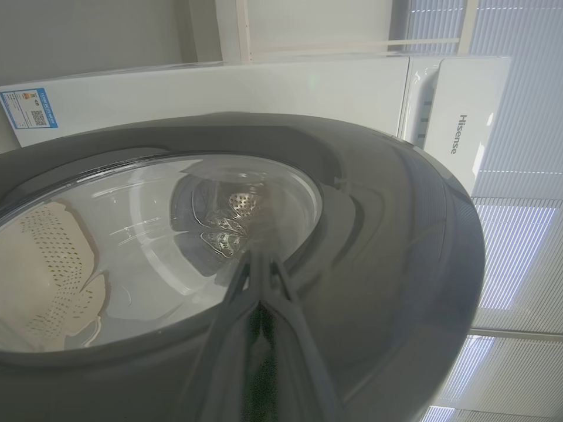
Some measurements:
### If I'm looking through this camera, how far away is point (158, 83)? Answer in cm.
42cm

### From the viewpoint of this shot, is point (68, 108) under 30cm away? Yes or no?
No

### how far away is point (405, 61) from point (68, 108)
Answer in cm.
55cm

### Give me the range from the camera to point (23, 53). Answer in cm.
47cm

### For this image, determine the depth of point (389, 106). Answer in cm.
37cm

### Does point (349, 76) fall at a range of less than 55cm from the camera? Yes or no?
Yes

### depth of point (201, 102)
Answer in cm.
41cm

